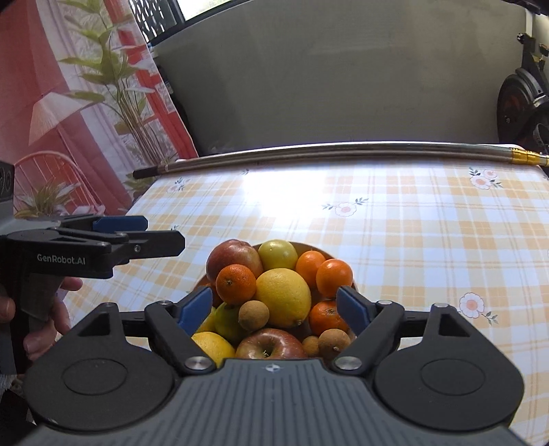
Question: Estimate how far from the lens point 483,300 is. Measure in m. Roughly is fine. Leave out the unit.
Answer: 0.20

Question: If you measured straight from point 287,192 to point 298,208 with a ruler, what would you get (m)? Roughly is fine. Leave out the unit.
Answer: 0.05

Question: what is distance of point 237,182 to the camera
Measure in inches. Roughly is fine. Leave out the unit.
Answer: 20

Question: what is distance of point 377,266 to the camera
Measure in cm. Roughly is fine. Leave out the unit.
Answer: 28

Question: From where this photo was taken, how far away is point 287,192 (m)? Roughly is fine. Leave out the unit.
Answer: 0.43

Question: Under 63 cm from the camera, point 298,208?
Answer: yes

